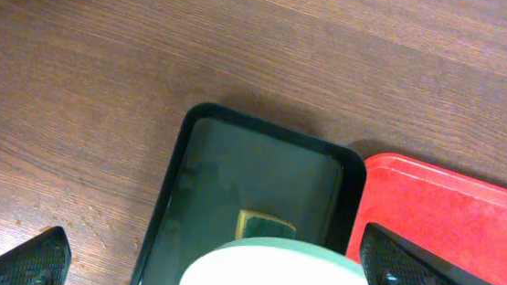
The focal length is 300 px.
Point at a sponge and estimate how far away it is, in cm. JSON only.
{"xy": [258, 224], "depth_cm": 29.7}
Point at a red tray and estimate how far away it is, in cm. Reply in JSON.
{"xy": [445, 209], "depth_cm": 33.0}
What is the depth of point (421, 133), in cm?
34.2
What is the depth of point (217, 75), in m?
0.341
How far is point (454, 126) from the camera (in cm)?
34.5
